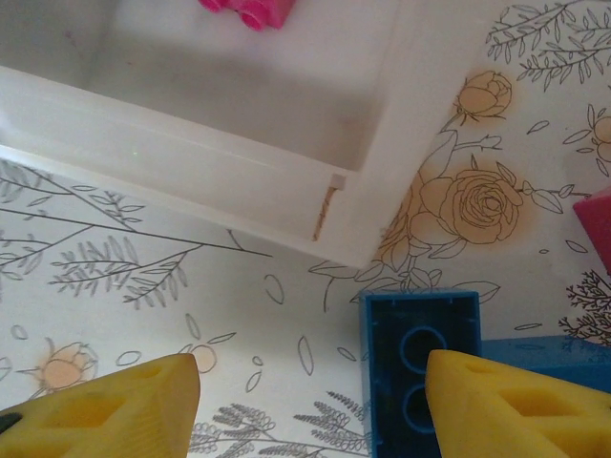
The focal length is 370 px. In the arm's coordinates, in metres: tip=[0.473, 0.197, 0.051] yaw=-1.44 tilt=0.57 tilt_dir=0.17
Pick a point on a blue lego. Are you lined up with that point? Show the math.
Blue lego: at (404, 326)
Going straight down, the gripper lands at: (314, 346)
Error right in the picture ≈ 0.025 m
Error up in the picture ≈ 0.009 m
Picture right, in the arm's axes = (cos(yaw), sin(yaw)) = (cos(-1.44), sin(-1.44)) = (0.130, -0.991)
Picture up, in the arm's axes = (-sin(yaw), cos(yaw)) = (0.991, 0.130)
Move = error right × picture right + error up × picture up = 0.025 × (0.130, -0.991) + 0.009 × (0.991, 0.130) = (0.012, -0.024) m
New position = tip + move = (0.473, 0.197) + (0.012, -0.024) = (0.485, 0.173) m
Length of the move = √(0.012² + (-0.024)²) = 0.027 m
Lined up (within 0.02 m)? 0.027 ≥ 0.02, so no
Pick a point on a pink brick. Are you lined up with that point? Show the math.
Pink brick: at (593, 210)
Going straight down, the gripper lands at: (314, 346)
Error right in the picture ≈ 0.091 m
Error up in the picture ≈ 0.043 m
Picture right, in the arm's axes = (cos(yaw), sin(yaw)) = (cos(-1.44), sin(-1.44)) = (0.130, -0.991)
Picture up, in the arm's axes = (-sin(yaw), cos(yaw)) = (0.991, 0.130)
Move = error right × picture right + error up × picture up = 0.091 × (0.130, -0.991) + 0.043 × (0.991, 0.130) = (0.054, -0.085) m
New position = tip + move = (0.473, 0.197) + (0.054, -0.085) = (0.527, 0.112) m
Length of the move = √(0.054² + (-0.085)²) = 0.101 m
Lined up (within 0.02 m)? 0.101 ≥ 0.02, so no
